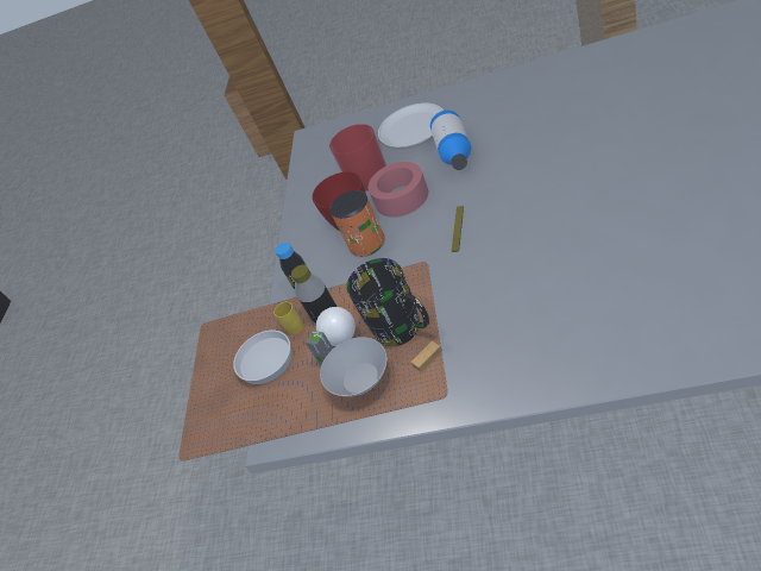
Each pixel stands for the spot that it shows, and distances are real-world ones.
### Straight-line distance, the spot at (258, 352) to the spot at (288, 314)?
9.4 cm.

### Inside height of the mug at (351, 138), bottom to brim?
10.1 cm.

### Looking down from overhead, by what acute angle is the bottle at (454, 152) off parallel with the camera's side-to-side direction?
83°.

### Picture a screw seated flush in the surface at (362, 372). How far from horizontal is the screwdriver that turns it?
90°.

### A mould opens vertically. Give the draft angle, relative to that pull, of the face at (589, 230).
90°.

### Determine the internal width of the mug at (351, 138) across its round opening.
9.2 cm.

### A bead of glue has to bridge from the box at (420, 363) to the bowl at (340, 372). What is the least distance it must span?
3.9 cm.

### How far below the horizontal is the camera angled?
43°.

